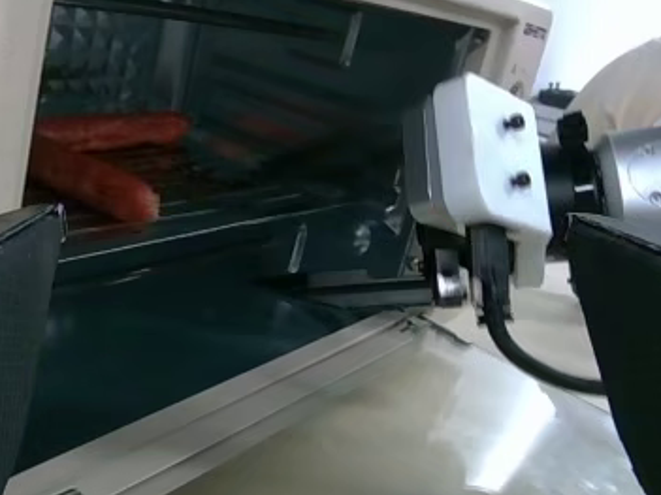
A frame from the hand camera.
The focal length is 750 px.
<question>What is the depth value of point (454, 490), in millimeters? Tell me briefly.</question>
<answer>Measured from the camera, point (454, 490) is 325 millimeters away.</answer>
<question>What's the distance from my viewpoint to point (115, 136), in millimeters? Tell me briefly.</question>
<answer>From the viewpoint of this photo, point (115, 136) is 437 millimeters away.</answer>
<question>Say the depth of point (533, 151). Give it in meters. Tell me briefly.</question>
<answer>Point (533, 151) sits 0.26 meters from the camera.</answer>
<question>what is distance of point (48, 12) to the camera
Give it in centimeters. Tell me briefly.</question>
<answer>Point (48, 12) sits 14 centimeters from the camera.</answer>
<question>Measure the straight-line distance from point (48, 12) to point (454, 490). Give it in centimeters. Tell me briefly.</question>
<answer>A straight line from point (48, 12) to point (454, 490) would be 26 centimeters long.</answer>
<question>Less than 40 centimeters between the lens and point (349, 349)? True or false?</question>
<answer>true</answer>
